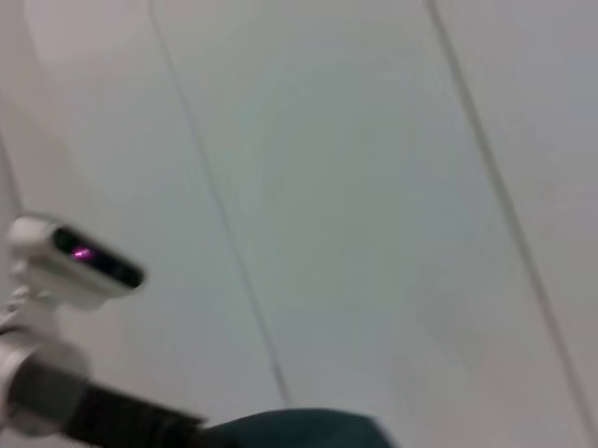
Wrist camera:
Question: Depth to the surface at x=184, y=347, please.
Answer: 84.3cm.

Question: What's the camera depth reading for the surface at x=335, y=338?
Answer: 63.0cm.

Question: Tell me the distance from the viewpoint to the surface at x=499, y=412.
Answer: 51.8cm.

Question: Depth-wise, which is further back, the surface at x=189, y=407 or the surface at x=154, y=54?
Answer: The surface at x=189, y=407.

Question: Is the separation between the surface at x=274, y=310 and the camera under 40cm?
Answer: No.

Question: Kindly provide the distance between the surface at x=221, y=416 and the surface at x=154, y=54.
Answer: 51.3cm.

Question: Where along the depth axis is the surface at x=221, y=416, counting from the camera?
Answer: 83.2cm.

